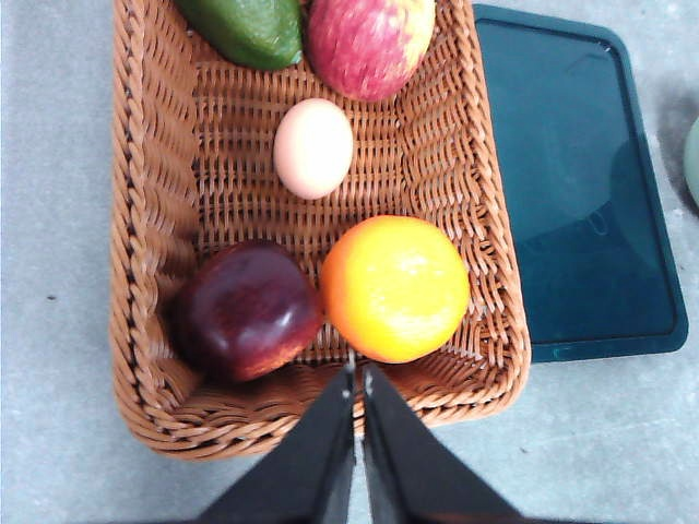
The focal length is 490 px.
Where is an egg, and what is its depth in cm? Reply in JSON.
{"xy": [314, 147], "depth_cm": 26.5}
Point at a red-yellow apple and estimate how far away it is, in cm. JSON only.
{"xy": [368, 44], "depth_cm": 26.7}
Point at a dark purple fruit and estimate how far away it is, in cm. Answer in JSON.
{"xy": [246, 310], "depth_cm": 21.3}
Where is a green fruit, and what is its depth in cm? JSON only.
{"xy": [246, 27], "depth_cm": 26.7}
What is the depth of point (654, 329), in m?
0.370
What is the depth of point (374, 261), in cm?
24.2
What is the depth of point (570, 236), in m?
0.368
